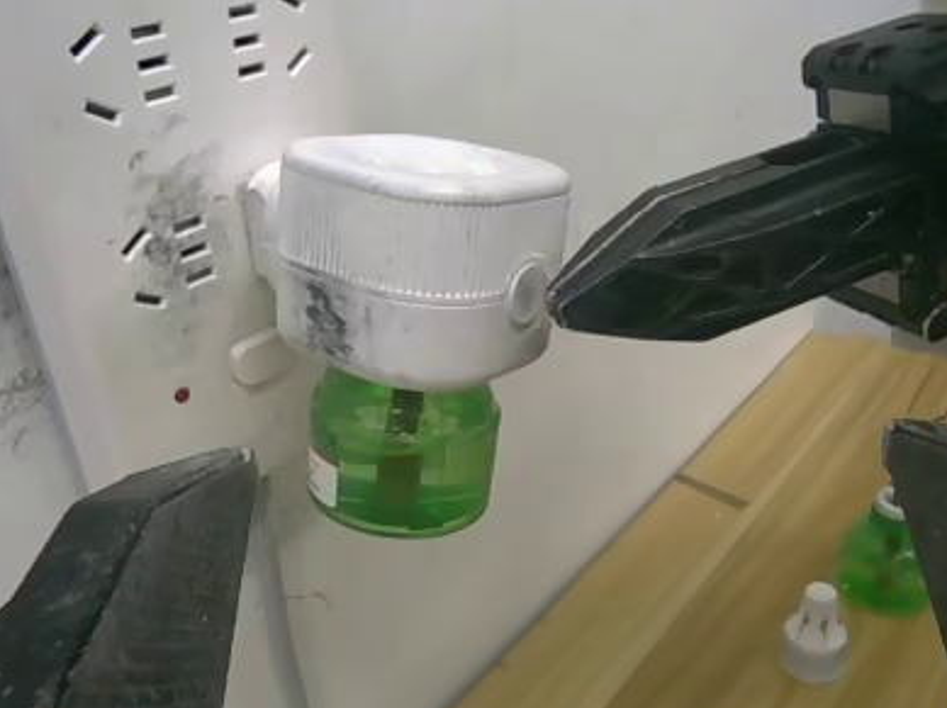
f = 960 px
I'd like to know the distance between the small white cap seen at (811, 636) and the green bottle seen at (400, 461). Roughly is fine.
273 millimeters
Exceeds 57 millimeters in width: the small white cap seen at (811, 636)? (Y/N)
N
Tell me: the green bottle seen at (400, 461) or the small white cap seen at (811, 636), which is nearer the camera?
The green bottle
